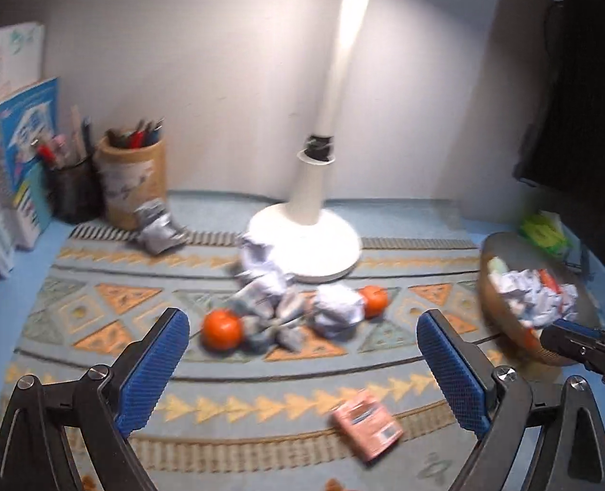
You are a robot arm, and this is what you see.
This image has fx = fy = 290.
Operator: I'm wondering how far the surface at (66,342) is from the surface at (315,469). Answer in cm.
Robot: 26.7cm.
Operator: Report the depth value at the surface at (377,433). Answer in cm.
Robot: 20.8cm.
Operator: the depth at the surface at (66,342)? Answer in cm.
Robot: 21.8cm.
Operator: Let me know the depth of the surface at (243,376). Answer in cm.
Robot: 25.2cm.
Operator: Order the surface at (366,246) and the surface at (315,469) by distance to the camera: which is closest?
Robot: The surface at (315,469).
